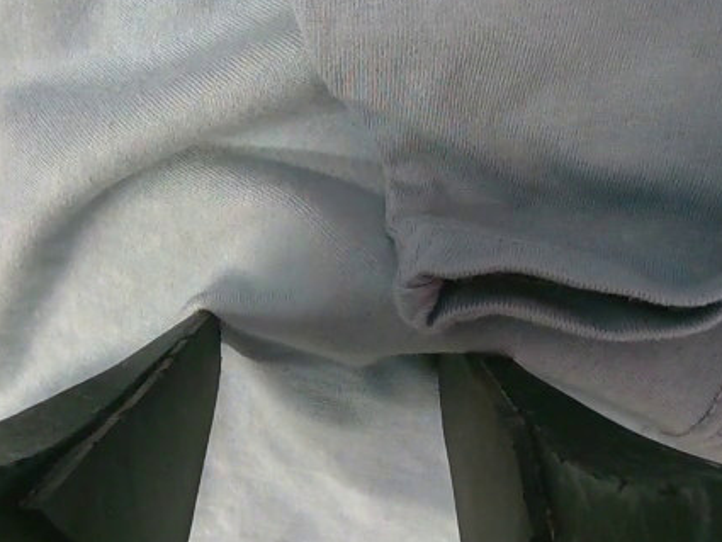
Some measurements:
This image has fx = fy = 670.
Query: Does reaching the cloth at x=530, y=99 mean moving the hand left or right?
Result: right
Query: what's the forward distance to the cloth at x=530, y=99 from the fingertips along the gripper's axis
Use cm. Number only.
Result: 0.9
